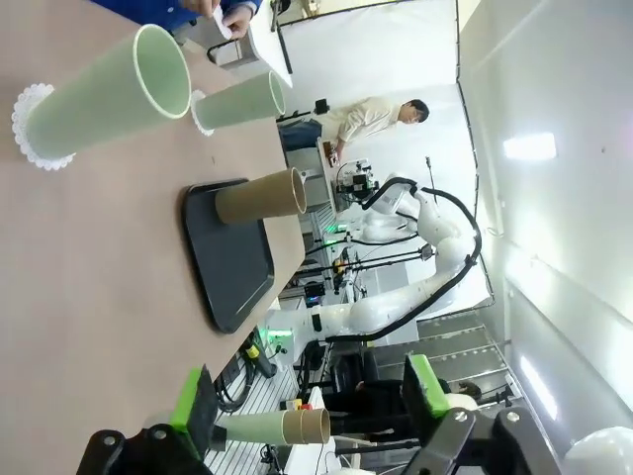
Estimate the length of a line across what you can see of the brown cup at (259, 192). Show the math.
Physical span ≈ 6.9 cm
Edges: (257, 179), (263, 218)
Span in pixels = √((263 − 257)² + (218 − 179)²) = 39 px
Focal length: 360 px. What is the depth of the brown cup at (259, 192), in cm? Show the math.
Depth = focal length × physical span / span in pixels = 360 × 6.9 / 39 = 63.7 cm
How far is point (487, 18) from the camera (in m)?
2.951
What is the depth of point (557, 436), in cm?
280.1
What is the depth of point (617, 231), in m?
1.919
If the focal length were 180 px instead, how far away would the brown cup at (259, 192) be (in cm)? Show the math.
Depth = focal length × physical span / span in pixels = 180 × 6.9 / 39 = 31.8 cm
